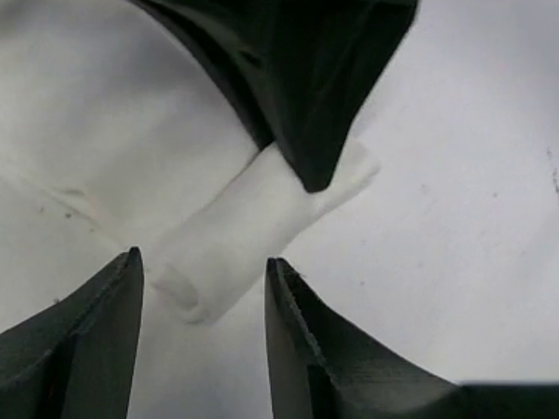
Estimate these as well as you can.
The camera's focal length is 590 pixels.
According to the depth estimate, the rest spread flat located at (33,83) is 217mm from the camera.
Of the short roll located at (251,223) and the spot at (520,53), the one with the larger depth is the spot at (520,53).
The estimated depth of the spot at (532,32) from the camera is 367mm.
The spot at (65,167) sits 210mm from the camera.
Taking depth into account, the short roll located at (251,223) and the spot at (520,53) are 225mm apart.
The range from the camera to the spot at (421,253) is 266mm.
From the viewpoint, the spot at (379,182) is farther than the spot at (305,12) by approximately 94mm.
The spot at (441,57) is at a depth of 323mm.
